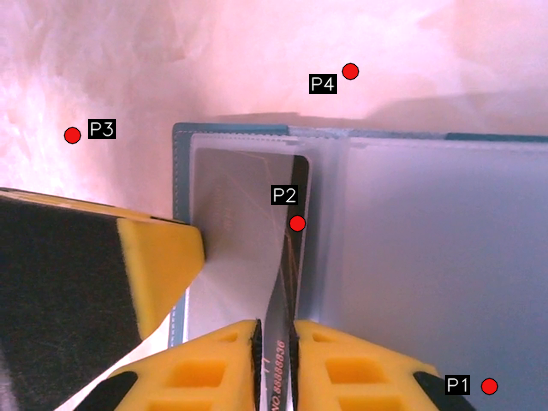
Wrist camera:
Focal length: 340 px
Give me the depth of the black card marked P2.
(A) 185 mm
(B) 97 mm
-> B
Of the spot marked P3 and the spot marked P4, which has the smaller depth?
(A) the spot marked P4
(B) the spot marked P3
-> A
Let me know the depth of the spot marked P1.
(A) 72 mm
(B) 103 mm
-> A
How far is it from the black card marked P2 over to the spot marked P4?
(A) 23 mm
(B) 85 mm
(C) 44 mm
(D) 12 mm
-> C
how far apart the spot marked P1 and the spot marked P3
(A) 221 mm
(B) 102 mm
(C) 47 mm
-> A
